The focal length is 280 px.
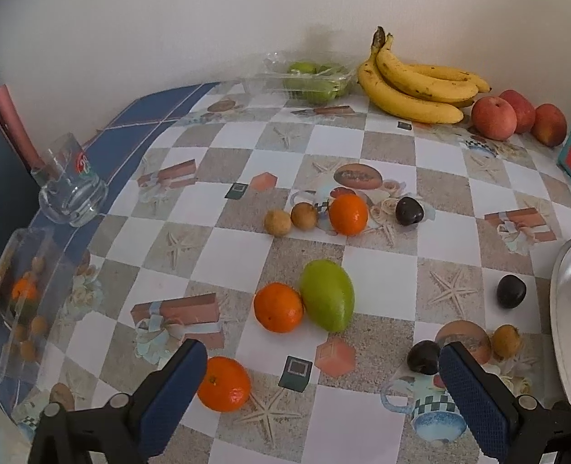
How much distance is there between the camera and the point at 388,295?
0.701 ft

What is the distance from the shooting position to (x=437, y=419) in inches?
5.70

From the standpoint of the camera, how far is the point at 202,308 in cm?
23.1

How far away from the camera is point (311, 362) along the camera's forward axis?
19.0cm

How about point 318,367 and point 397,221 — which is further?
point 397,221

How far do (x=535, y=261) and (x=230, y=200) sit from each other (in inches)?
13.34

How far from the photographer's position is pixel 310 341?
20.1 cm

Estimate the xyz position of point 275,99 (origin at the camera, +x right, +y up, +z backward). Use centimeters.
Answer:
(-2.2, 23.0, -44.7)

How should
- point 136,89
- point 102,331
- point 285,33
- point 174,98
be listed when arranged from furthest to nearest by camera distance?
point 136,89
point 174,98
point 285,33
point 102,331

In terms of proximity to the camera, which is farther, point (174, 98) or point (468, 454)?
point (174, 98)

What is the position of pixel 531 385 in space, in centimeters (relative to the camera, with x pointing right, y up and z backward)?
(20.1, -12.4, -13.6)

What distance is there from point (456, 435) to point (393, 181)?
257 mm

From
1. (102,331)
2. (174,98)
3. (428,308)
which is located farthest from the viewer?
(174,98)

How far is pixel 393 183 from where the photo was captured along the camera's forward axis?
28.9cm

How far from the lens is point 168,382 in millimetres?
75

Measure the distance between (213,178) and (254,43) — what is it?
342 millimetres

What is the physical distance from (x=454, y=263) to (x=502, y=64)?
0.43 m

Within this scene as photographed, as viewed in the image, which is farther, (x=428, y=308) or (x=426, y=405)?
(x=428, y=308)

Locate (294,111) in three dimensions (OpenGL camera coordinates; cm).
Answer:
(0.9, 18.7, -40.4)

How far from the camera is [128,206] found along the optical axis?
332mm

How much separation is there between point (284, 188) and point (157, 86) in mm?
542

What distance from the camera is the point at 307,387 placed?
17.8 centimetres

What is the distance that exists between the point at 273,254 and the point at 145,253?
14.6cm
